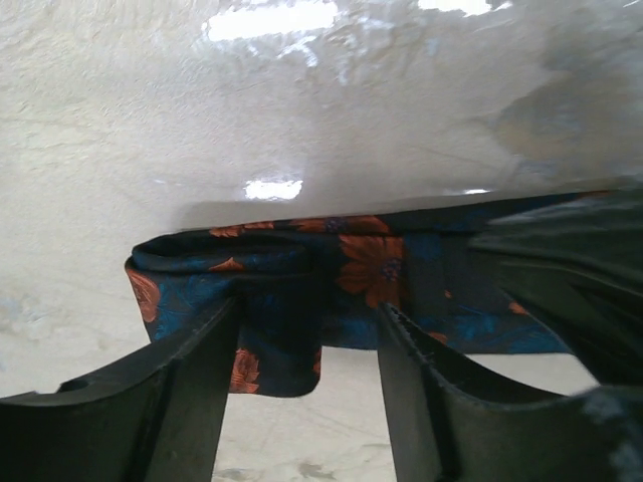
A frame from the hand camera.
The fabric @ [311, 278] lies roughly 14 mm from the fingertips.
